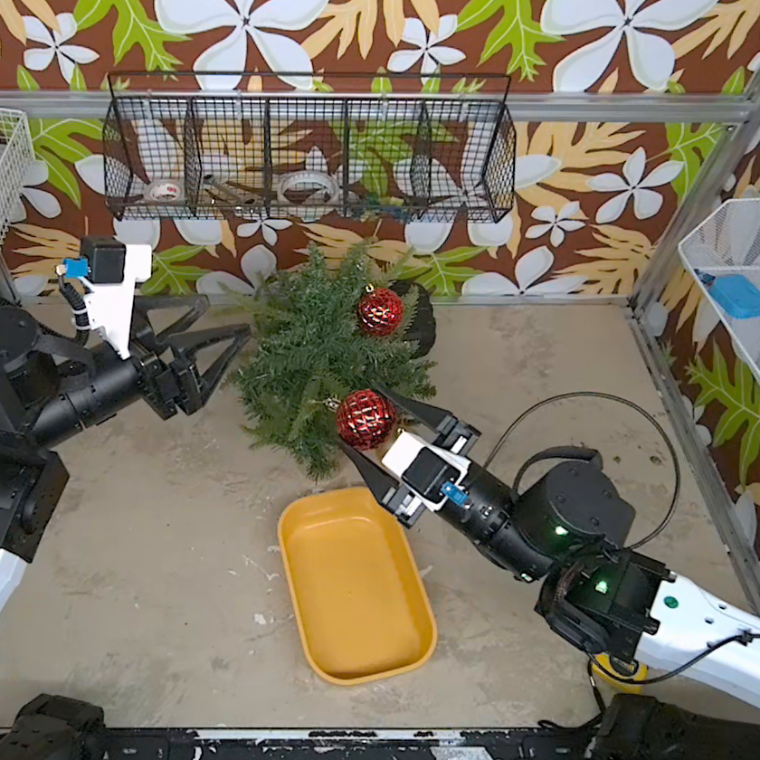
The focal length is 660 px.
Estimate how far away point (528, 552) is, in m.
0.53
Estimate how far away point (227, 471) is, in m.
1.01
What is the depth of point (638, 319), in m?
1.26
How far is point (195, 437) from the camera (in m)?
1.05
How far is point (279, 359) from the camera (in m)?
0.76
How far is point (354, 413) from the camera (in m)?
0.58
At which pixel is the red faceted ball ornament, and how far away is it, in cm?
(380, 312), 72.5 cm
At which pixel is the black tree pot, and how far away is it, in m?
(423, 328), 1.110 m
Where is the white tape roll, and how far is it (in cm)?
(302, 184), 100.5 cm
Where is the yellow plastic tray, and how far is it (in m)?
(337, 547), 0.916 m
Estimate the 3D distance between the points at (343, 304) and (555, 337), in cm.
61.0
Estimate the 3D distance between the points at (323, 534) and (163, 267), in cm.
57.5
